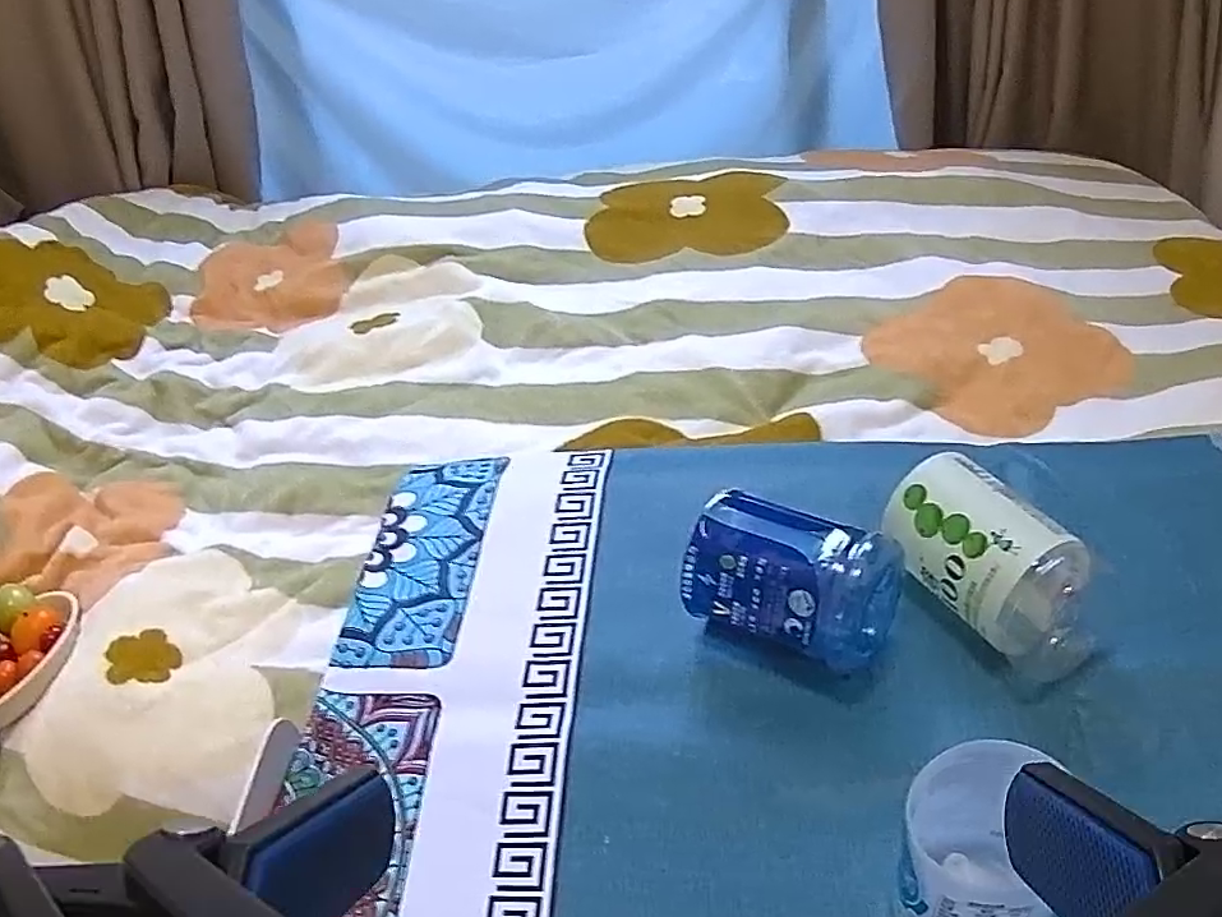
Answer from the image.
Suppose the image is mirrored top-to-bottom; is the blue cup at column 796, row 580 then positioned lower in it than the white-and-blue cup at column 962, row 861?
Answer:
yes
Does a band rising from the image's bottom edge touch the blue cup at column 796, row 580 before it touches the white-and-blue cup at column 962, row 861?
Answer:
no
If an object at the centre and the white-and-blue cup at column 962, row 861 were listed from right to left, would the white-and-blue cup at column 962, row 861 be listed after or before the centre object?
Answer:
before
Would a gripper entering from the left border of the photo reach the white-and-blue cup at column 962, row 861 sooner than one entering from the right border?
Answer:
no
